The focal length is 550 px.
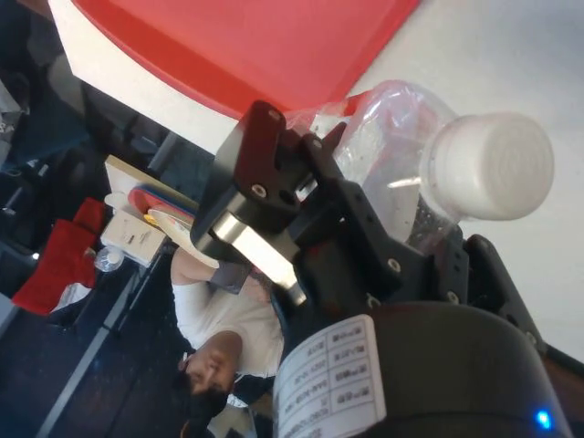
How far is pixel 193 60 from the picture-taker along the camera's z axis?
51.2 cm

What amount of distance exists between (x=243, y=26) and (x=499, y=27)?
20.3 centimetres

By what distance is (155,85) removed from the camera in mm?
628

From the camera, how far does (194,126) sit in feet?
2.238

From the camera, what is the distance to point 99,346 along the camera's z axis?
4.495 meters

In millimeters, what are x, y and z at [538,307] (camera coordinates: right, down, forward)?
(302, 98, 690)

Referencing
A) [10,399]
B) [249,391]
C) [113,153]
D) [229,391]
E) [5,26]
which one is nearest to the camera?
[229,391]

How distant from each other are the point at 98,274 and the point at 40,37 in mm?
1065

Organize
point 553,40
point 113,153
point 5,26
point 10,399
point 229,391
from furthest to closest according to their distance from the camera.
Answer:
point 10,399
point 113,153
point 5,26
point 229,391
point 553,40

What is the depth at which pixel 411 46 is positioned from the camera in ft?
1.223

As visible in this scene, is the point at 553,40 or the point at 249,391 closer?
the point at 553,40

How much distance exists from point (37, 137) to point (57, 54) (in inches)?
12.54

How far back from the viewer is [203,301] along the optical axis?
196.4 centimetres

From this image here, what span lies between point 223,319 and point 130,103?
131.0cm

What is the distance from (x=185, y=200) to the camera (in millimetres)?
1316

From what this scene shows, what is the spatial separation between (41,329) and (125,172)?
366.3cm

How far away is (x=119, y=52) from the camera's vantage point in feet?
1.961

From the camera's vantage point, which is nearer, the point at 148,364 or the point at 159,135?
the point at 159,135

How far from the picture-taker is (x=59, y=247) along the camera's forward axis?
2434mm

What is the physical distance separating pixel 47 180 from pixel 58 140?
0.599m

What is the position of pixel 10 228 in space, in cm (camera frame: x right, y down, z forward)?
(-128.7, 0.0, 254.5)

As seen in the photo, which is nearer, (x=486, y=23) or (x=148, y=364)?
(x=486, y=23)

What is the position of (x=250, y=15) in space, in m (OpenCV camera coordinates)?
(-0.033, -0.162, 0.426)
